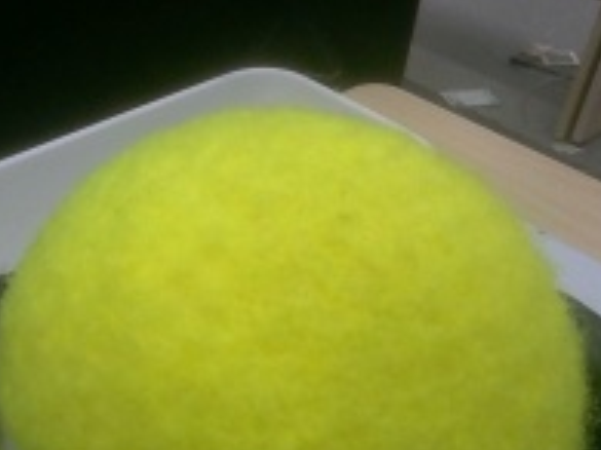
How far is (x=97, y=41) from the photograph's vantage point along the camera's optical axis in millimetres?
1202

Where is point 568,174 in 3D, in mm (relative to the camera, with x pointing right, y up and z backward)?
(165, 31, -452)

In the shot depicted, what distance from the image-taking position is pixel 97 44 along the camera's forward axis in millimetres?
1207

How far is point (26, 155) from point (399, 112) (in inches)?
13.03

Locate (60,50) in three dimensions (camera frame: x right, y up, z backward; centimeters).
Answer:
(-42.9, 31.1, -116.1)

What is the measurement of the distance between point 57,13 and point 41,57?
80 millimetres

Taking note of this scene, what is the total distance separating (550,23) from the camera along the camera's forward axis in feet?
7.621

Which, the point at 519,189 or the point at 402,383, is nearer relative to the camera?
the point at 402,383

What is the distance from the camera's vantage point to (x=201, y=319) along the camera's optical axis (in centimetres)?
5.1

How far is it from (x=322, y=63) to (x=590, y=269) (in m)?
1.223

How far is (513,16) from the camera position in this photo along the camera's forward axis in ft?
7.751

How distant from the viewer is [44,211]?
23.3 centimetres

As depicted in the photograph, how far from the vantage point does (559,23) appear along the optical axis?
232.4 cm

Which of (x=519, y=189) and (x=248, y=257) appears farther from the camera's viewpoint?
(x=519, y=189)

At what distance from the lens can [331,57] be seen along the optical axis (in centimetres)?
149.6

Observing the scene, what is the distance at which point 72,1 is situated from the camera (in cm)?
112.6

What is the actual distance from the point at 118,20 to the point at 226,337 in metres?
1.261

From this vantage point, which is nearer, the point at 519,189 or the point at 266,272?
the point at 266,272

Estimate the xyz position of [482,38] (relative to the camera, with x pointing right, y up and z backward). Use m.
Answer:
(0.547, 0.572, -2.221)

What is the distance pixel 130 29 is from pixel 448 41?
1.247m
